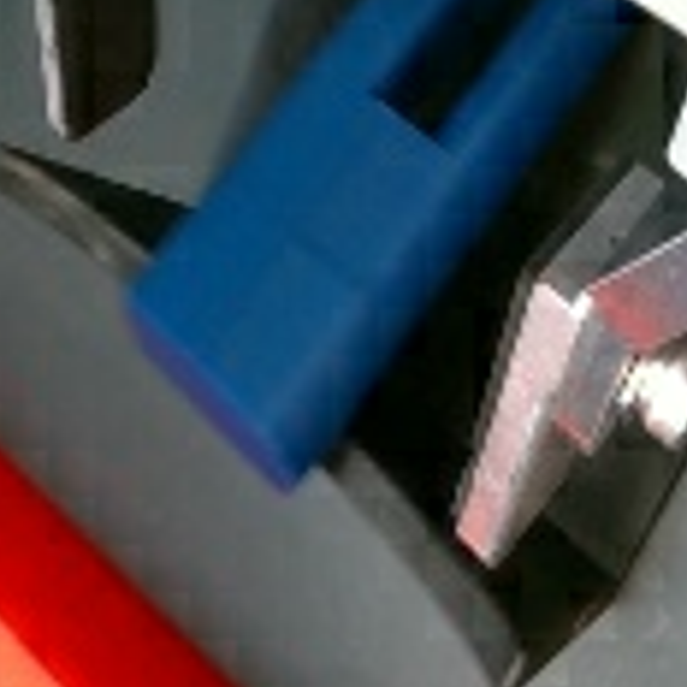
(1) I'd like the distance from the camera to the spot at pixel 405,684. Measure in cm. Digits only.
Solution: 21.4
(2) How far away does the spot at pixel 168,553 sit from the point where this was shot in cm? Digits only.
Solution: 24.3
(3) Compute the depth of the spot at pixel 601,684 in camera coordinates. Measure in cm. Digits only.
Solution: 19.6
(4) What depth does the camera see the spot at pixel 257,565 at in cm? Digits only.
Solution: 23.1
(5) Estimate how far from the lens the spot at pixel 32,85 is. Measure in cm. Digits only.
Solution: 27.1
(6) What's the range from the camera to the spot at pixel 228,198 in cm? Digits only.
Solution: 16.3
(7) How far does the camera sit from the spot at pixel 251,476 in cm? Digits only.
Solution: 23.3
